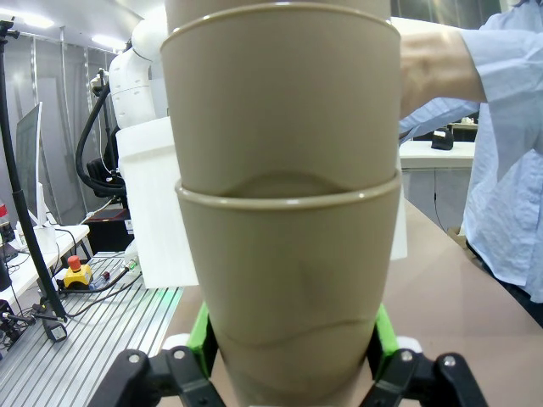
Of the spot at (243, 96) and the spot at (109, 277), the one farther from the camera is the spot at (109, 277).
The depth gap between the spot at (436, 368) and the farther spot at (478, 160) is 47.2 centimeters.
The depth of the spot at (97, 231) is 207.9 centimeters.
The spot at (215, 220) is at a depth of 7.5 centimeters.
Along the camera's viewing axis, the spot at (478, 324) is 37.8 centimeters out.
